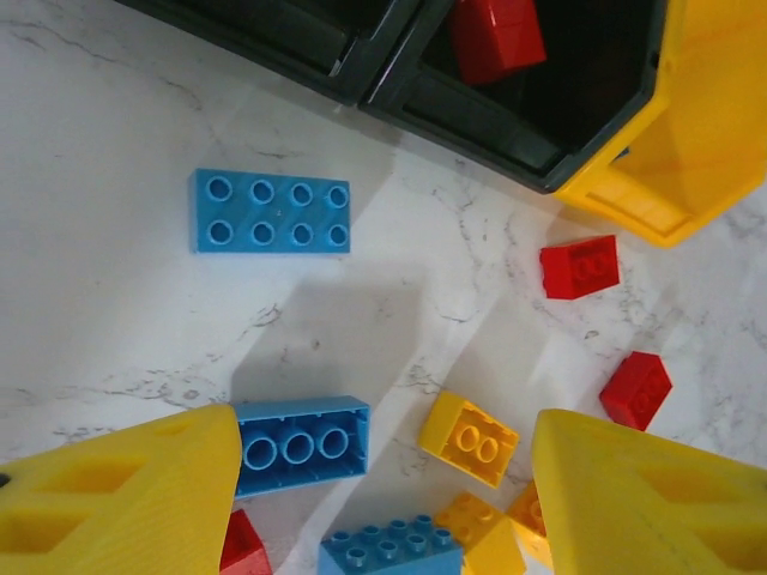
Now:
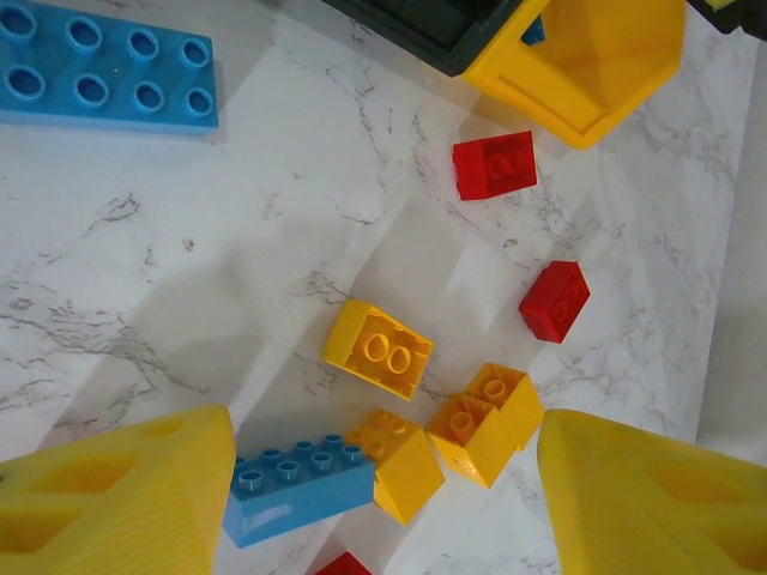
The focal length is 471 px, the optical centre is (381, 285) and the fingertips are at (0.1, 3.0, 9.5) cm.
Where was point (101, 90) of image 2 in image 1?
[269, 232]
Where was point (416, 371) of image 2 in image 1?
[502, 461]
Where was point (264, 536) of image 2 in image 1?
out of view
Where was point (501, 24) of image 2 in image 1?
[592, 155]
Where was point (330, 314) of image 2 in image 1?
[426, 403]
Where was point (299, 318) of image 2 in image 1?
[399, 406]
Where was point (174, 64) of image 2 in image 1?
[321, 206]
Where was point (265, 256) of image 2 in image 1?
[374, 353]
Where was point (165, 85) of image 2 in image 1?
[314, 224]
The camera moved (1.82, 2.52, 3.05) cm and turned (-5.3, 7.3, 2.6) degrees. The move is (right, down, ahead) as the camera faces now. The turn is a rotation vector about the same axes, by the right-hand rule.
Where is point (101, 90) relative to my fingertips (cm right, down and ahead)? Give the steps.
In image 1: (269, 232)
Lens distortion: small
With the camera's turn undone = (269, 232) rotated by (5.3, -7.3, -2.6) degrees = (198, 191)
Disparity in y = 191 - 90 = 101 px
Pixels from centre = 191 - 285 = -94 px
Depth = (focal length * move down - pixels from centre * move ahead) / disparity = (471 * 2.52 - (-94) * 3.05) / 101 = (1186.92 - (-286.7)) / 101 = 1473.62 / 101 = 14.6 cm
Right of the camera ~ -8.8 cm
Down from the camera ~ -6.2 cm
From the fingertips = (right, down, depth) - fingertips = (-8.8, -6.2, 14.6) - (0.1, 3.0, 9.5) = (-8.9, -9.2, 5.1) cm
Would closing now pinch that exact spot? no
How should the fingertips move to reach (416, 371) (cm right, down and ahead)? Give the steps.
In image 1: (502, 461)
Lens distortion: small
With the camera's turn undone = (502, 461) rotated by (5.3, -7.3, -2.6) degrees = (444, 405)
Disparity in y = 405 - 371 = 34 px
Pixels from centre = 405 - 285 = 120 px
Depth = (focal length * move down - pixels from centre * move ahead) / disparity = (471 * 2.52 - 120 * 3.05) / 34 = (1186.92 - 366) / 34 = 820.92 / 34 = 24.1 cm
Right of the camera = (x - centre x) * depth / focal length = (416 - 381) * 24.1 / 471 = 1.8 cm
Down from the camera = (y - centre y) * depth / focal length = (371 - 285) * 24.1 / 471 = 4.4 cm
From the fingertips = (right, down, depth) - fingertips = (1.8, 4.4, 24.1) - (0.1, 3.0, 9.5) = (1.7, 1.4, 14.6) cm
Would closing now pinch that exact spot? no
